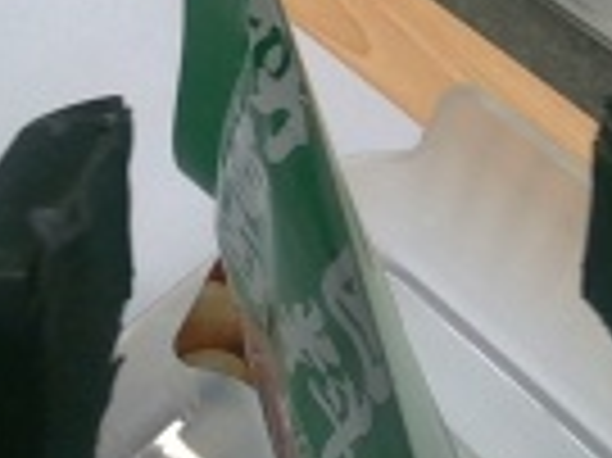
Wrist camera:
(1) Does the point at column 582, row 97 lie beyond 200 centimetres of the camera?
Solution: No
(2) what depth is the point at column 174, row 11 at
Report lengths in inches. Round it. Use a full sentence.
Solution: The range from the camera to the point at column 174, row 11 is 15 inches.
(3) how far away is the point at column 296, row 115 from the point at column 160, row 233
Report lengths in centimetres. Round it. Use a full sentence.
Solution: Going straight from the point at column 160, row 233 to the point at column 296, row 115 covers 22 centimetres.
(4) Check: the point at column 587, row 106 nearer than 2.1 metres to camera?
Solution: Yes
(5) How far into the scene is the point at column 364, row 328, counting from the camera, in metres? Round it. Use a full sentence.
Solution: From the lens, the point at column 364, row 328 is about 0.13 metres away.
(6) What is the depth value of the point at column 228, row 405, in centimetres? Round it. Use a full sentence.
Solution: The point at column 228, row 405 appears at a camera distance of 30 centimetres.
